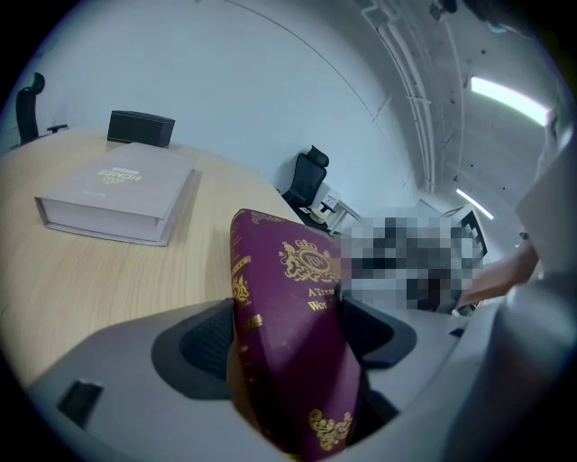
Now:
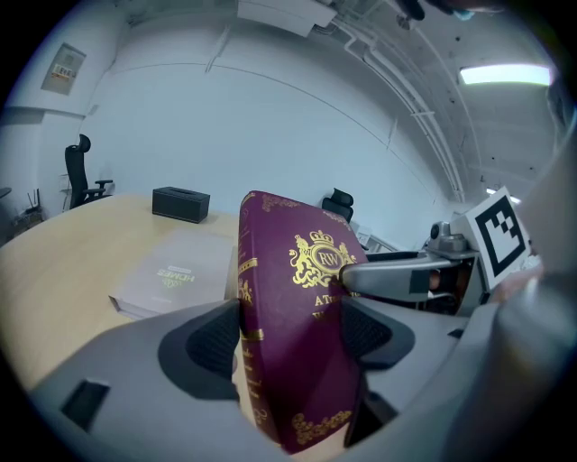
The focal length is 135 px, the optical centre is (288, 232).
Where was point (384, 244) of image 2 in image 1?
[350, 210]
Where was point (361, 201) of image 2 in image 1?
[335, 165]
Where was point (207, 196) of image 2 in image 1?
[172, 120]
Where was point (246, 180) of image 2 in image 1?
[217, 120]
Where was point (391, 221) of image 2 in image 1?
[360, 192]
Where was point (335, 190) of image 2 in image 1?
[313, 148]
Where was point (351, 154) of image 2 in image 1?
[336, 115]
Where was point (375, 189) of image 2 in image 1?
[352, 157]
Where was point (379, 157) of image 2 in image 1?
[363, 126]
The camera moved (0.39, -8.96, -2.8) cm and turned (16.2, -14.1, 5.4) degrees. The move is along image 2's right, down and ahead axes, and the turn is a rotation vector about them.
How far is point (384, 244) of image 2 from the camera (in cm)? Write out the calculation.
In image 1: (350, 210)
Lens distortion: too large to triangulate
Depth ~ 171.8 cm
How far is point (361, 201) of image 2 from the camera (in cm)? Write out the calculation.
In image 1: (335, 165)
Lens distortion: too large to triangulate
Depth ~ 184.2 cm
